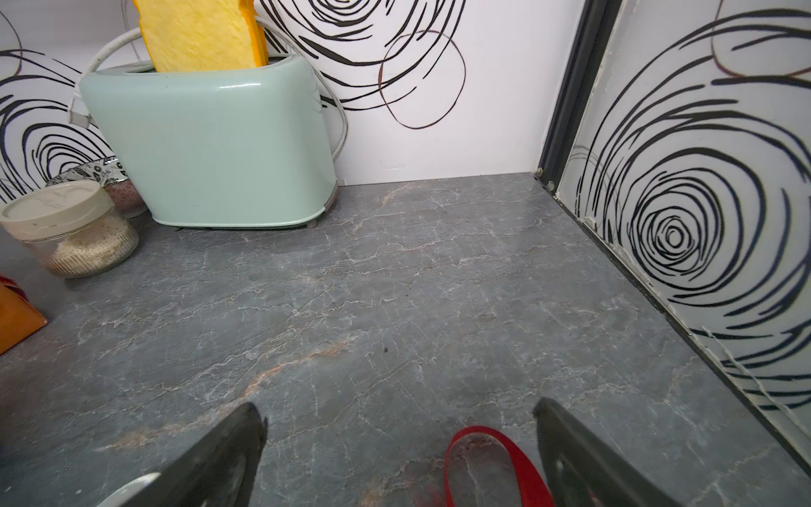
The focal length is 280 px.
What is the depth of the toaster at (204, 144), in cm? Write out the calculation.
Actual span ≈ 17.3 cm
Opposite edges: (191, 227), (216, 70)
Apparent span = sqrt((216 - 191)^2 + (227 - 70)^2) = 159 px
Distance from the camera = focal length * actual span / apparent span = 280 * 17.3 / 159 = 30.5 cm
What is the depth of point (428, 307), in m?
0.262
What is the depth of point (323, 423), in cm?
19.3
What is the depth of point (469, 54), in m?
0.384
